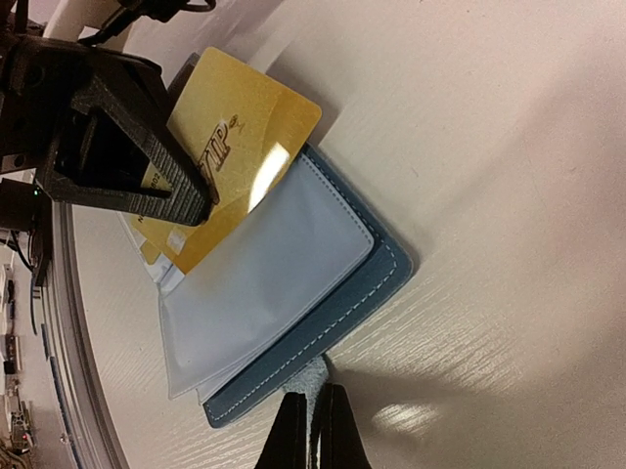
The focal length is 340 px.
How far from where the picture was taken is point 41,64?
0.281 feet

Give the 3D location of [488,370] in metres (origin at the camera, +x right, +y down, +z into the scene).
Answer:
(0.047, 0.035, 0.074)

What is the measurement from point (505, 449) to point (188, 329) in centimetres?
12.5

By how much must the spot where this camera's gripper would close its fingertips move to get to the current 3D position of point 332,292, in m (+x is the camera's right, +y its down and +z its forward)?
(0.008, -0.035, 0.004)

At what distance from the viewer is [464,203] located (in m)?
0.084

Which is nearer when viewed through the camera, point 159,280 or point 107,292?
point 159,280

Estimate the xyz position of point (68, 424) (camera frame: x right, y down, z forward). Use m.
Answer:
(-0.221, 0.177, 0.225)

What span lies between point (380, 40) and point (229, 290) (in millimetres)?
108

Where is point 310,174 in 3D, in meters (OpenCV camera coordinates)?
(0.001, -0.020, 0.109)

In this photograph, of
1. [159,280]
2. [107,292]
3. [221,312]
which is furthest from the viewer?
[107,292]

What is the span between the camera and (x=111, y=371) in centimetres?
19.6

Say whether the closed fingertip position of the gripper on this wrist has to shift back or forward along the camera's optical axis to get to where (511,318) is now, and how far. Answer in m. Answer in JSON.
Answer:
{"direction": "back", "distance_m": 0.021}

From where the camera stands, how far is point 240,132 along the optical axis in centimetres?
11.5

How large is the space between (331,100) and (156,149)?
6.7 centimetres

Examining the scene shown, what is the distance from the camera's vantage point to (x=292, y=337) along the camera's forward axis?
103 mm

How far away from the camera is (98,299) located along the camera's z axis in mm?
218

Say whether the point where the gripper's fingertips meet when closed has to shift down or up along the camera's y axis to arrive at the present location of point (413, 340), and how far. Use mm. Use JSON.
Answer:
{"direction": "up", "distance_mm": 23}

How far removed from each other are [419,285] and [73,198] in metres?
0.138

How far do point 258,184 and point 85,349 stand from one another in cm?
23.3

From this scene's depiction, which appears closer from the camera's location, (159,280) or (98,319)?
(159,280)

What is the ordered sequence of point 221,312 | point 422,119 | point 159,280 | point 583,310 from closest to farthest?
point 583,310 < point 422,119 < point 221,312 < point 159,280

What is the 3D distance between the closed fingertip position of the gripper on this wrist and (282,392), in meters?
0.016

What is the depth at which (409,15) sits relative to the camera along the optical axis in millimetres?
100

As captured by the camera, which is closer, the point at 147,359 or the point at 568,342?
the point at 568,342

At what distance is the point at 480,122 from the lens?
0.273 feet

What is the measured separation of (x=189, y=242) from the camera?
0.131 m

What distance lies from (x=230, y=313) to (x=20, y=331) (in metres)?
0.605
